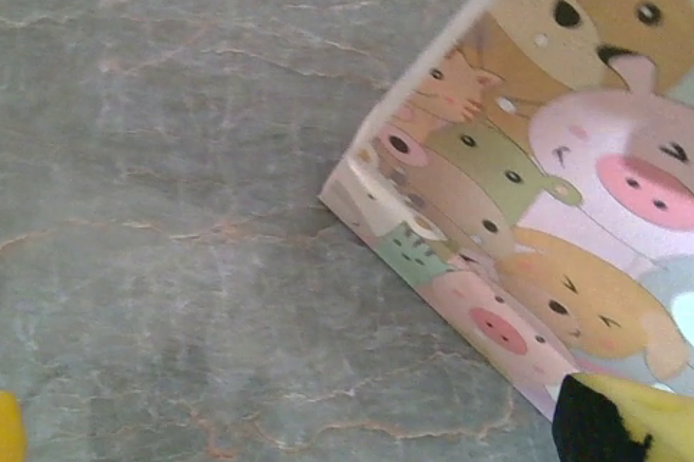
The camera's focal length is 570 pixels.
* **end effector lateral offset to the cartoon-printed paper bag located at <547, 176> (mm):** right 76
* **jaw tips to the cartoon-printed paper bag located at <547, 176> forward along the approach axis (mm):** 83
